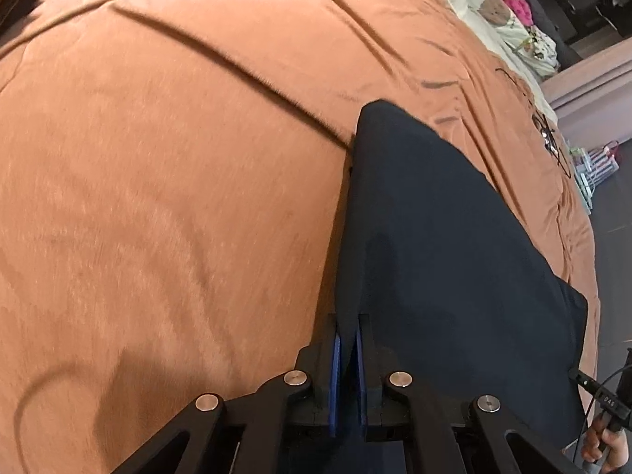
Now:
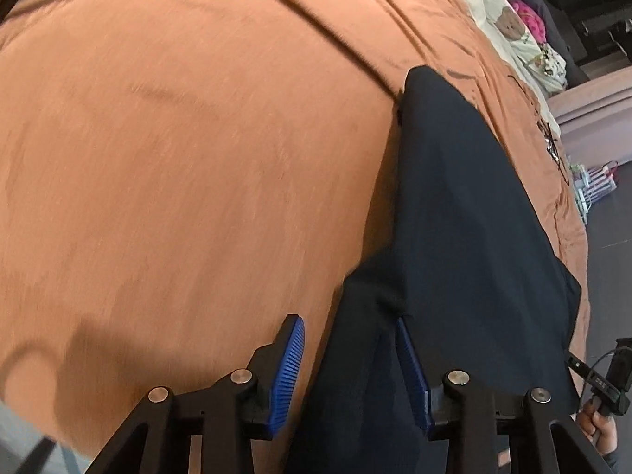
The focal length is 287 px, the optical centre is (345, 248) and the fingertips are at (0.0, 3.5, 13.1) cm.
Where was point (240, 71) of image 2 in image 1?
[144, 172]
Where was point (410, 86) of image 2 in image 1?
[363, 129]
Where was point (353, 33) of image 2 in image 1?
[293, 68]
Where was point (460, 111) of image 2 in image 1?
[425, 147]
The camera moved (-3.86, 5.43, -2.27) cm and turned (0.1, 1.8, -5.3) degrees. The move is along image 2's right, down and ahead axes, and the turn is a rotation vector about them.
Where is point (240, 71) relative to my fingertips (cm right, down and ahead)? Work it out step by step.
In image 1: (144, 172)
Lens distortion: too large to triangulate
Depth by eye ≈ 12.8 cm
Right of the camera ≈ -5.7 cm
Down from the camera ≈ -9.7 cm
Offset = (right, down, depth) - fingertips = (-5.7, -9.7, 12.8) - (0.0, 3.5, 13.1) = (-5.7, -13.2, -0.3) cm
Is that point where the fingertips would close? no
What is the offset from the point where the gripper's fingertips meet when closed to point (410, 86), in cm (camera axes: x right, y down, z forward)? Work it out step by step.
In image 1: (363, 129)
Lens distortion: too large to triangulate
Depth by eye ≈ 17.9 cm
Right of the camera ≈ 4.7 cm
Down from the camera ≈ -11.7 cm
Offset = (right, down, depth) - fingertips = (4.7, -11.7, 17.9) - (0.0, 3.5, 13.1) = (4.7, -15.2, 4.8) cm
Is that point where the fingertips would close? no
